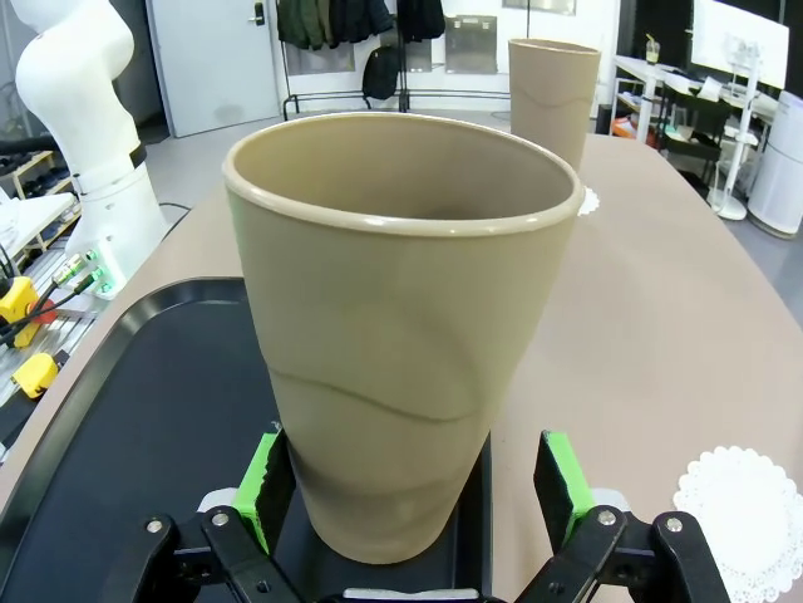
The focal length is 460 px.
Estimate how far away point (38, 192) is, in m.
2.03
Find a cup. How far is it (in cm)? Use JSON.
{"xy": [403, 238], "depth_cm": 6.6}
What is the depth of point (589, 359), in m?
0.27
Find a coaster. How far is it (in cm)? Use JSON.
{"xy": [743, 499], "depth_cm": 18.4}
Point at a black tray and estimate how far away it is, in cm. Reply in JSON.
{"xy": [159, 423], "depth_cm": 24.3}
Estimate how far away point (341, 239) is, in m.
0.07
